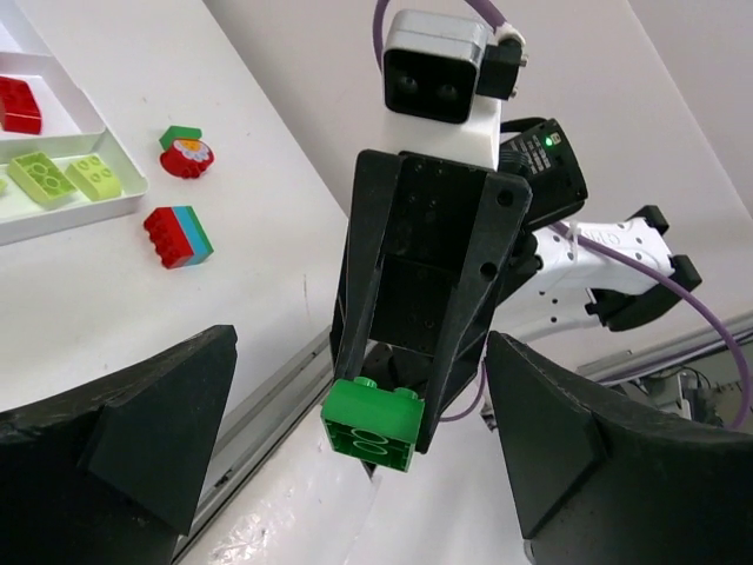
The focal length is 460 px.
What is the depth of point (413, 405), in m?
0.16
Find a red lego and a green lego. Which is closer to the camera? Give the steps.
Red lego: at (18, 104), depth ≈ 44.9 cm
Green lego: at (374, 426), depth ≈ 15.5 cm
Depths: 15.5 < 44.9
Closer: green lego
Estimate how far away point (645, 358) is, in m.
0.78
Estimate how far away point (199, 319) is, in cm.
52.4
